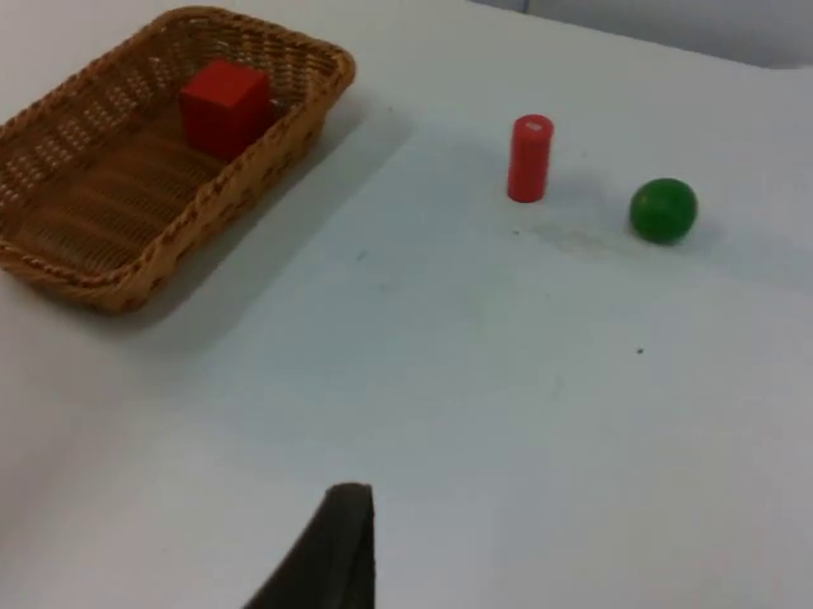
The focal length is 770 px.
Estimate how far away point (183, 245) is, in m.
0.51
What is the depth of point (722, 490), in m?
0.42
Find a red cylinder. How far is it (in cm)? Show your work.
Position in the image: (531, 138)
Endpoints: (524, 202), (535, 114)
Size in pixels = √((535 - 524)² + (202 - 114)²) = 89 px
True size ≈ 6.5 cm
Depth = focal length × true size / size in pixels = 770 × 6.5 / 89 = 56.2 cm
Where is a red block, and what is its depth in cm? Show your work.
Position in the image: (224, 102)
Endpoints: (189, 144), (262, 71)
Size in pixels = √((262 - 189)² + (144 - 71)²) = 103 px
True size ≈ 8.1 cm
Depth = focal length × true size / size in pixels = 770 × 8.1 / 103 = 60.6 cm
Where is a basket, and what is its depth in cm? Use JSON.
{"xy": [108, 199], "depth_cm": 58.5}
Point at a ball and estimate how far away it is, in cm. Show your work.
Position in the image: (665, 203)
Endpoints: (664, 179), (664, 242)
Size in pixels = 242 - 179 = 63 px
True size ≈ 4.3 cm
Depth = focal length × true size / size in pixels = 770 × 4.3 / 63 = 52.6 cm
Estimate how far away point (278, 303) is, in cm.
52.6
